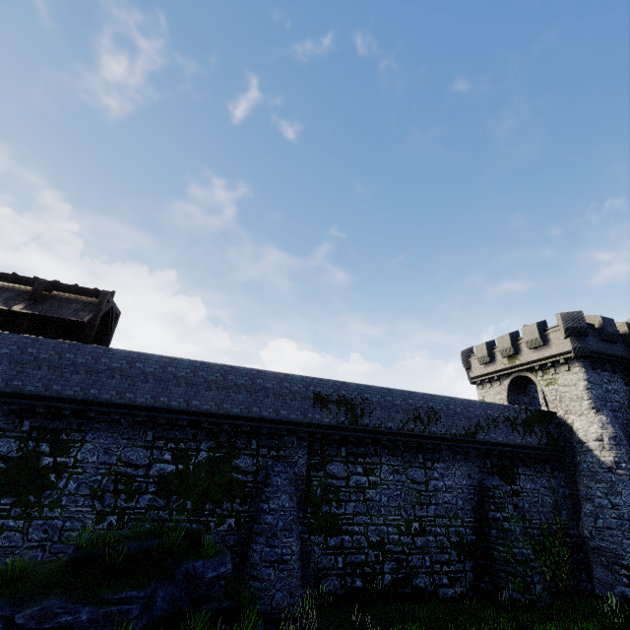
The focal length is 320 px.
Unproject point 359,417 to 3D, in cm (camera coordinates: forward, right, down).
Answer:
(1812, 258, 592)

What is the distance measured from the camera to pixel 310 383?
59.1ft

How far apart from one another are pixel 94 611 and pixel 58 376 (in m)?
9.96

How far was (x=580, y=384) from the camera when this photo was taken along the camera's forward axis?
2172cm

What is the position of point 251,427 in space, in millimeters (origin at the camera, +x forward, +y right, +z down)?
(16609, -3348, 5943)

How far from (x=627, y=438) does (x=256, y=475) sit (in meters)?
23.7

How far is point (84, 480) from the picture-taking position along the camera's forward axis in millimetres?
13719

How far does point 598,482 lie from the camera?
19188 millimetres

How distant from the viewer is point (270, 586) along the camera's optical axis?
42.4 feet

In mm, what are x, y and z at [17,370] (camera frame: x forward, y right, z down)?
(14062, -13293, 2483)

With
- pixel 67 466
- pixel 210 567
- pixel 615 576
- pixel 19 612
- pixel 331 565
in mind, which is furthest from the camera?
pixel 615 576

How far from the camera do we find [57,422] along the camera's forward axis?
46.6 feet

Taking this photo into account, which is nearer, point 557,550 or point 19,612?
point 19,612

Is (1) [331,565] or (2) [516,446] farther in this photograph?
(2) [516,446]

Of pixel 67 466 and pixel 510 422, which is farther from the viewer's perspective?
pixel 510 422

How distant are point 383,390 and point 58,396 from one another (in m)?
16.5

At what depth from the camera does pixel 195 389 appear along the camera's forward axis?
1602 cm

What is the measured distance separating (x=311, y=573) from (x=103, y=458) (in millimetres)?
11064

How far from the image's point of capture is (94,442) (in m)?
14.3

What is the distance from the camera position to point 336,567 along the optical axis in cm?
1539

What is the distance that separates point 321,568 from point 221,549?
6291mm

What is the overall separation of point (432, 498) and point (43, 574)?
1746 centimetres

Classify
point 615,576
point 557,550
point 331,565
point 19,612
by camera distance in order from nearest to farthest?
point 19,612 < point 331,565 < point 615,576 < point 557,550
